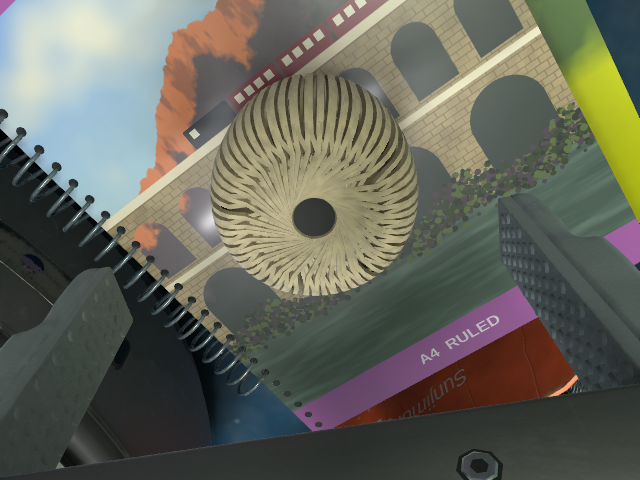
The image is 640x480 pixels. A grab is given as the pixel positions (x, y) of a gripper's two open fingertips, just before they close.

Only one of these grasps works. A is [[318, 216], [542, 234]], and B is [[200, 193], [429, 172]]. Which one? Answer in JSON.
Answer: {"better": "B", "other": "finger_hits_object"}

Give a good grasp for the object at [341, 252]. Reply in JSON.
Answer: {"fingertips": [[194, 176], [432, 180]]}

